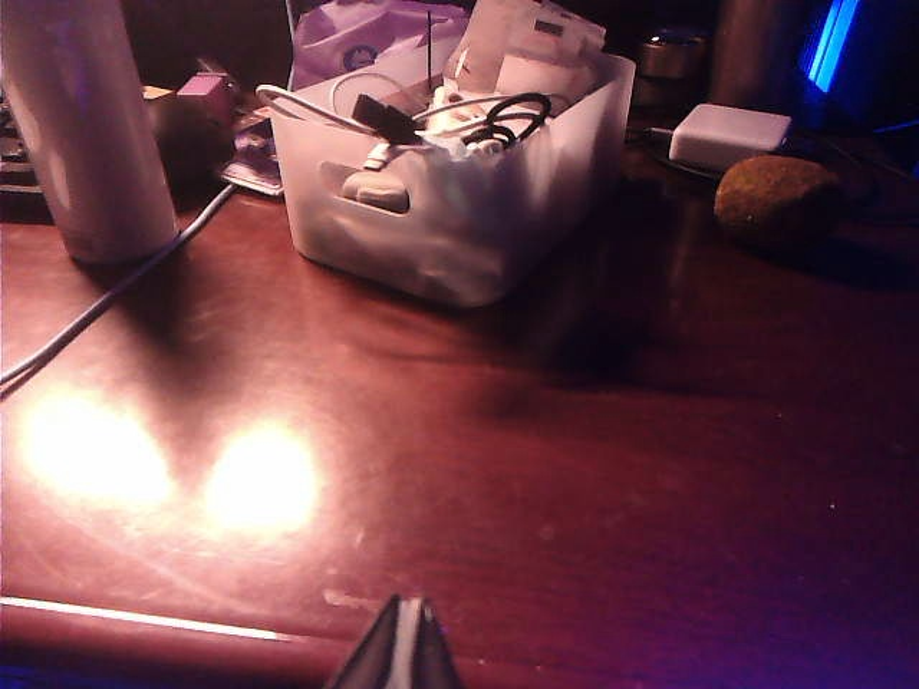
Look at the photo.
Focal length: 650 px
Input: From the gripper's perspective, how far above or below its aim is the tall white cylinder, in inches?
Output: Up: 0.5 in
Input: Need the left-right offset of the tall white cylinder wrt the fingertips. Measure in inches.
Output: Left: 7.7 in
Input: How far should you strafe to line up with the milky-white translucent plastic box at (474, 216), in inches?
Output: Right: 0.3 in
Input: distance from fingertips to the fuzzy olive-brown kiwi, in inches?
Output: 14.0 in
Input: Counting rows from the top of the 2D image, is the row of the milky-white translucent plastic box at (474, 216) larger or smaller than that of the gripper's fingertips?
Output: Smaller
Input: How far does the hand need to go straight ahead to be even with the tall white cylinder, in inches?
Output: 11.4 in
